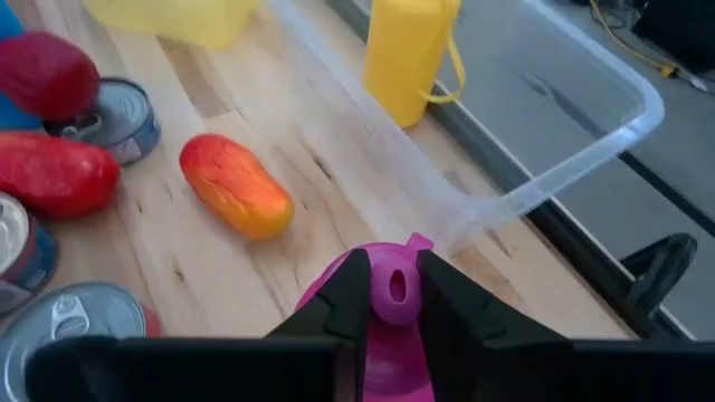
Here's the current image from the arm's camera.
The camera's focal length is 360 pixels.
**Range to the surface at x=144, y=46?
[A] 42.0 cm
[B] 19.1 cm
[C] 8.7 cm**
A

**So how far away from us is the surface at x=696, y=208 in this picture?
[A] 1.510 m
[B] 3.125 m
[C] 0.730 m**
A

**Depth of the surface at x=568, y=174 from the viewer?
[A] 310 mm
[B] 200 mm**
B

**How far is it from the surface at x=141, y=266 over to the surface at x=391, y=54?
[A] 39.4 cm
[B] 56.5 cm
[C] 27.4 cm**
C

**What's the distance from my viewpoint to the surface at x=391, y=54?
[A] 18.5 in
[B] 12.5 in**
B

